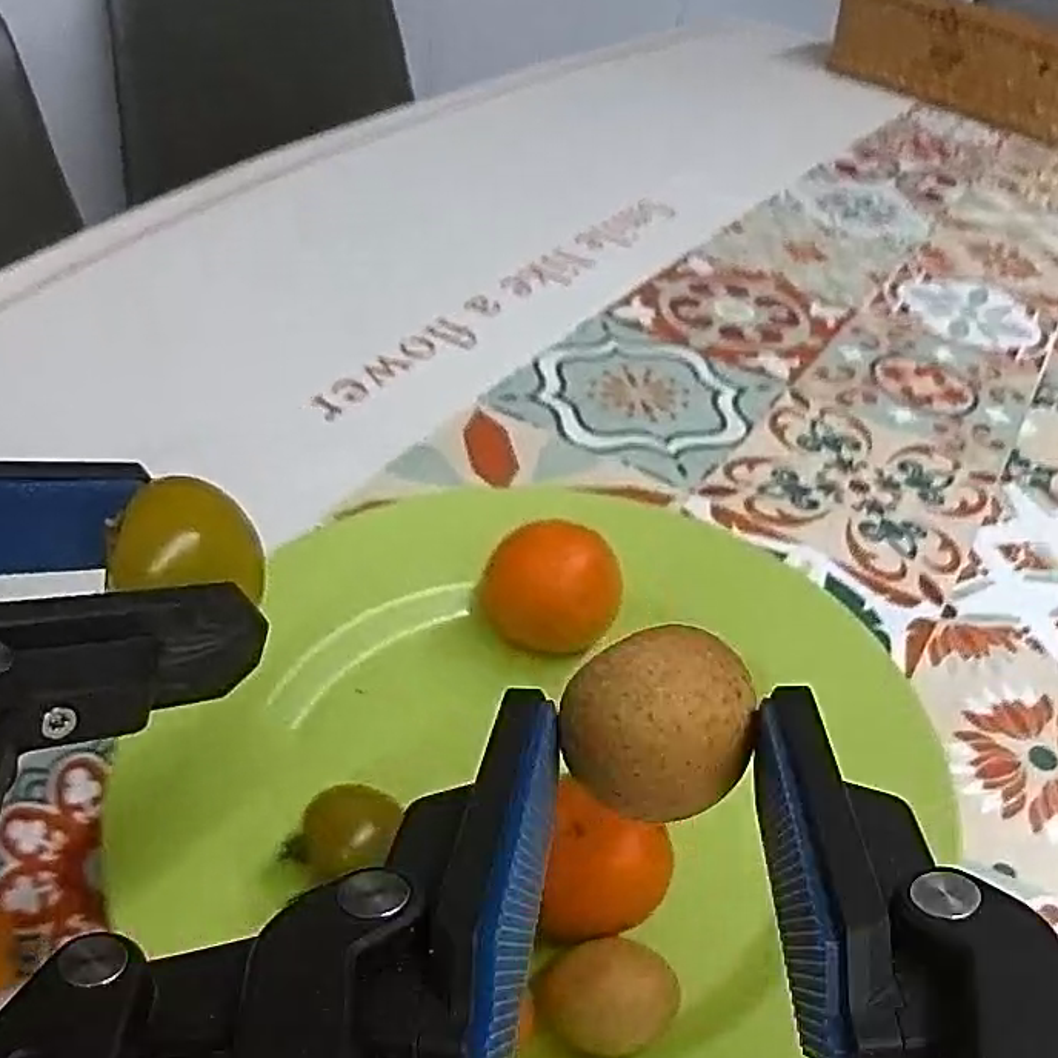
the green plate or the woven box farther away = woven box
the orange tomato at pixel column 552, row 583 camera range (millimetres) = 261
true width of the orange tomato at pixel column 552, row 583 (millimetres) = 39
width across the tan round fruit at pixel column 655, row 721 (millimetres) = 27
